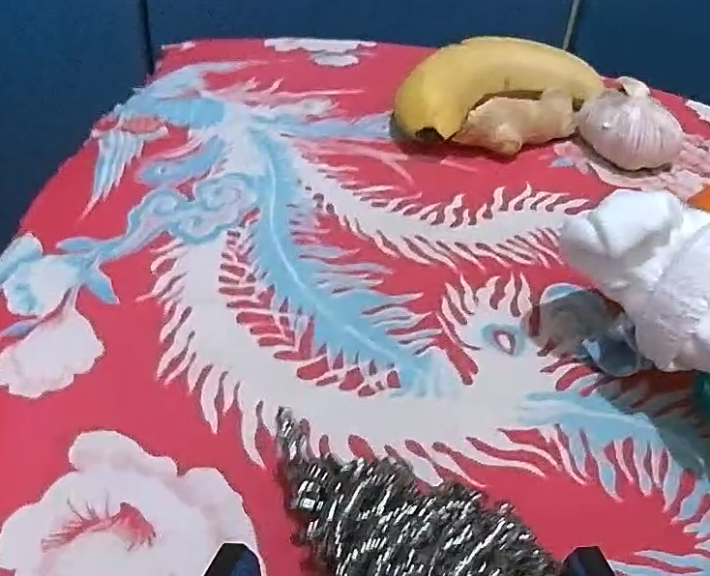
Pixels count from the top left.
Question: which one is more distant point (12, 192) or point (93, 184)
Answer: It would be point (12, 192).

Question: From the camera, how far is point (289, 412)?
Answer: 165 mm.

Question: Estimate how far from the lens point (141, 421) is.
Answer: Its depth is about 162 mm.

